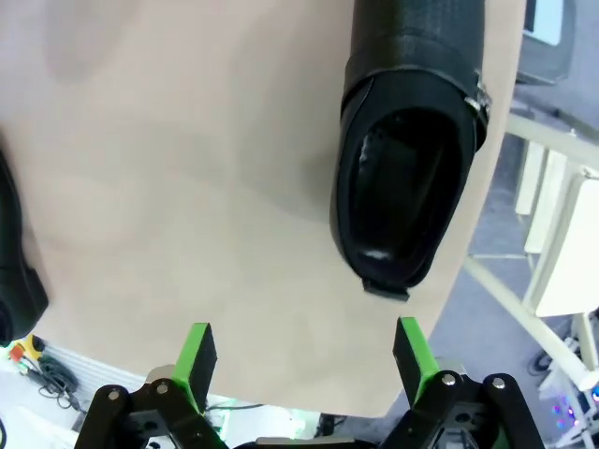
the depth at the point at (99, 146)? Use millimeters. No need to be exact. Digits only.
260
Identify whichever of the point at (176, 118) and the point at (365, 359) lies farther from the camera.
point at (365, 359)
Nearer to camera: the point at (485, 234), or the point at (108, 101)?
point at (108, 101)
Compute the depth of the point at (55, 381) in camera coordinates. Use millimeters. No need to be exact. Digits only.
756
What's the depth of the point at (36, 184) in this frame? Use millimeters. No need to be exact. Digits only.
289
For the log: distance between the point at (485, 234) and the point at (108, 101)? Use millimeters. No need to be exact. Digits only.
1334
Roughly how far is the point at (55, 381) from the point at (176, 118) in the actual scene? Use millimeters. No need to be exact. Digits only.
975
